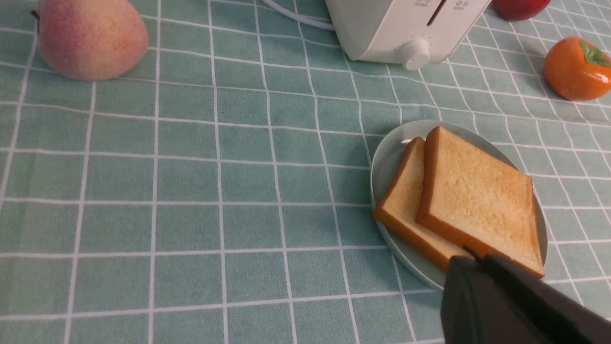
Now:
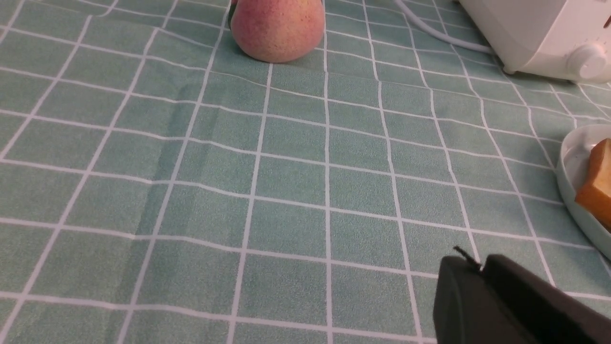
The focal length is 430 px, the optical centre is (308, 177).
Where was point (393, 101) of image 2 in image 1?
[229, 111]
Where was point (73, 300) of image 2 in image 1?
out of view
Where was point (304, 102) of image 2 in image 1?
[132, 129]
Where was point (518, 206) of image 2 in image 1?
[331, 216]
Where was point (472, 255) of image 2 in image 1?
[283, 275]
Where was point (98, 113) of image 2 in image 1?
out of view
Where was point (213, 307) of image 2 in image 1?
out of view
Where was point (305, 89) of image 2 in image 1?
[134, 110]
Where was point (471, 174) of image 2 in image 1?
[296, 186]
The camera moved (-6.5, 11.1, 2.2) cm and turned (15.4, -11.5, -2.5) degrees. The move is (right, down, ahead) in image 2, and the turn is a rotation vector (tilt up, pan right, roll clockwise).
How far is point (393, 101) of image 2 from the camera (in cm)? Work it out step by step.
In image 1: (229, 111)
Lens distortion: small
Without the rotation = (229, 111) rotated by (-15.4, 11.5, 2.5) degrees = (317, 226)
Parallax in y = 226 - 101 = 125 px
Pixels from centre = 226 - 177 = 49 px
Depth = (focal length · move down - pixels from centre · move ahead) / parallax = (430 · 11.1 - 49 · 2.2) / 125 = (4773 - 107.8) / 125 = 4665.2 / 125 = 37.3 cm
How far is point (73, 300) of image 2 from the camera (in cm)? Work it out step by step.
In image 1: out of view, so can't triangulate
Depth by eye ≈ 18.4 cm
